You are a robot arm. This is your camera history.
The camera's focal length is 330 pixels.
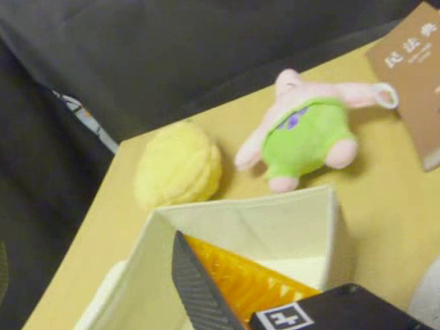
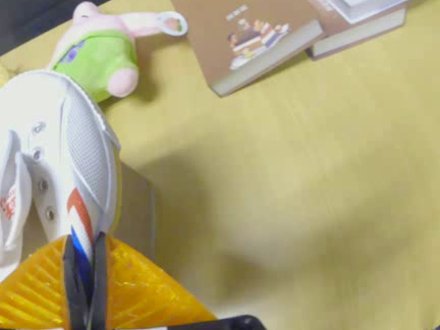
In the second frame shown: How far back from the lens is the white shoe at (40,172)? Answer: Relative to the camera, the white shoe at (40,172) sits at a depth of 144 millimetres.
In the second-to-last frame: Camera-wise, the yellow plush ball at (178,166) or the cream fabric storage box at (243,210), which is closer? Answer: In the depth comparison of the yellow plush ball at (178,166) and the cream fabric storage box at (243,210), the closer one is the cream fabric storage box.
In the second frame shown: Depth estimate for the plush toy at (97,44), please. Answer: In camera coordinates, the plush toy at (97,44) has a depth of 383 millimetres.
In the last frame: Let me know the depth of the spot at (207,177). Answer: The distance between the lens and the spot at (207,177) is 407 millimetres.
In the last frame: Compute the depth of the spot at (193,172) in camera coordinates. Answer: Seen from the camera, the spot at (193,172) lies at a depth of 413 millimetres.
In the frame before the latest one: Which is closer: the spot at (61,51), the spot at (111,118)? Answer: Checking the spot at (61,51) against the spot at (111,118), the one with less depth is the spot at (61,51).
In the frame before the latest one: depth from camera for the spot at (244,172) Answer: The distance from the camera to the spot at (244,172) is 573 millimetres.
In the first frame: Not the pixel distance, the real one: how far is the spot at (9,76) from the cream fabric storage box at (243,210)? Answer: The spot at (9,76) and the cream fabric storage box at (243,210) are 782 millimetres apart.
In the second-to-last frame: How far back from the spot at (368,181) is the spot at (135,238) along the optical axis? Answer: The additional distance from the camera to the spot at (135,238), beyond the spot at (368,181), is 145 millimetres.
